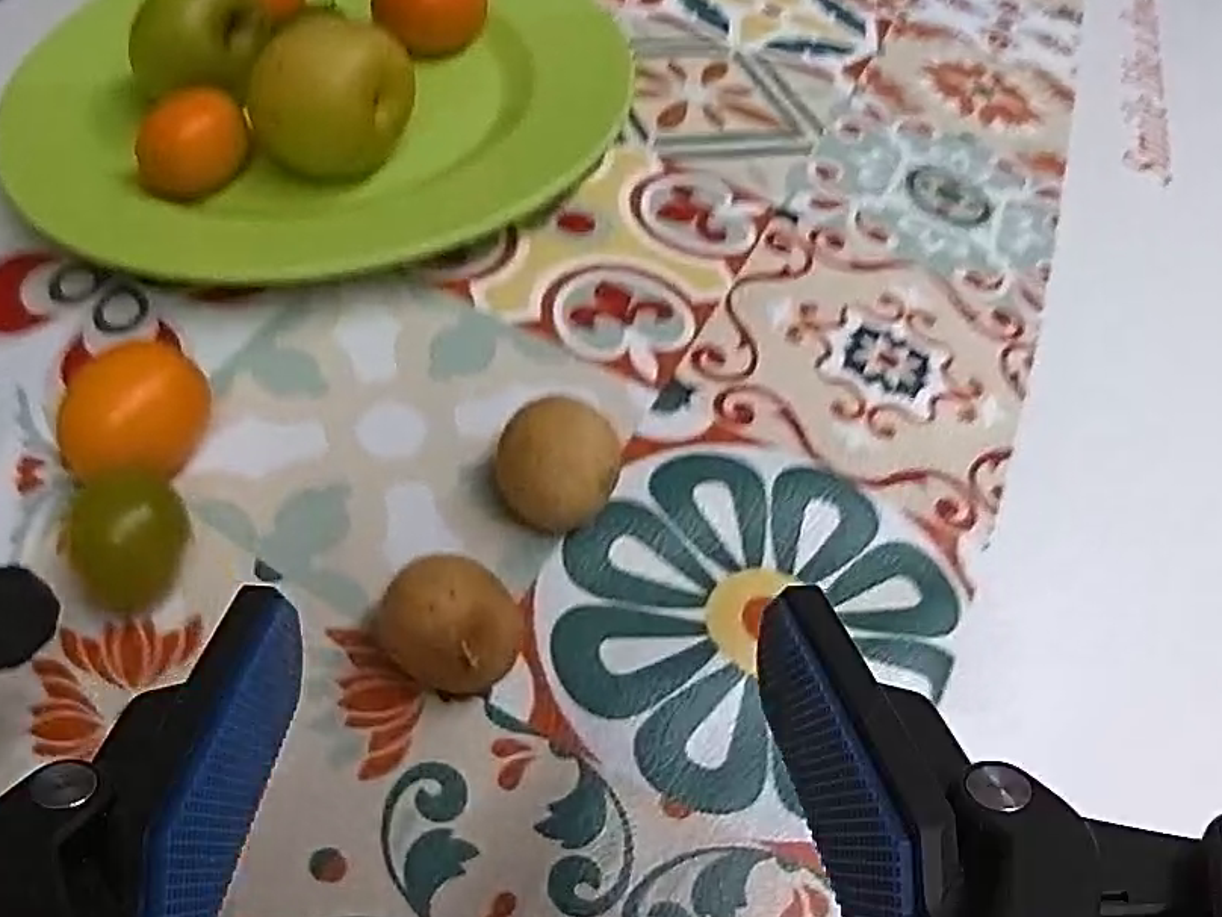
which is nearer, the green apple at (334,85) or the round lime-green plate The green apple sits closer.
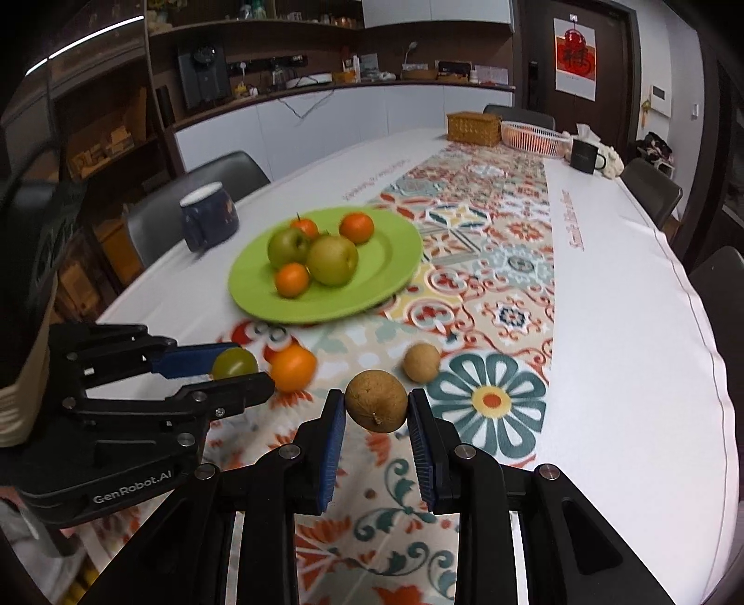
which is nearer, the small brown fruit at (375,398) or the green apple at (331,261) The small brown fruit sits closer.
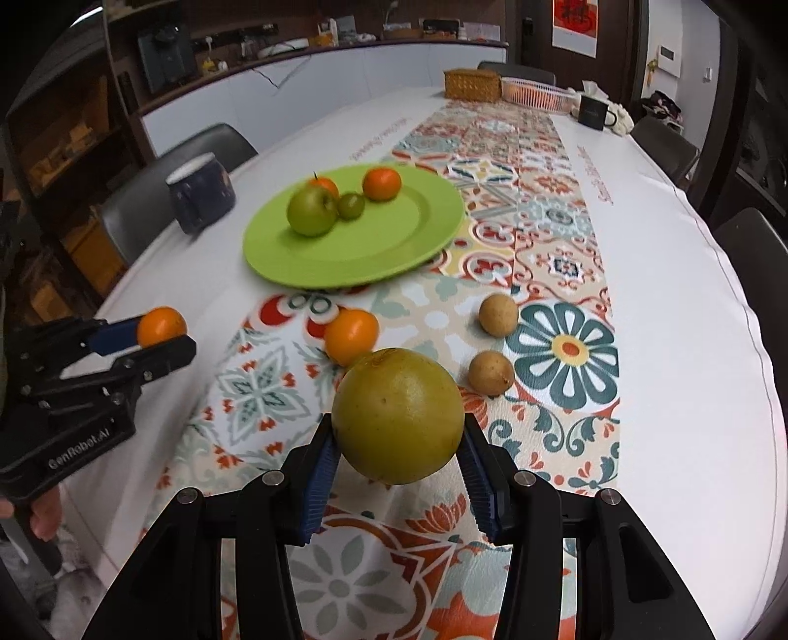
which is nearer, the large yellow-green round fruit or the dark blue mug The large yellow-green round fruit sits closer.
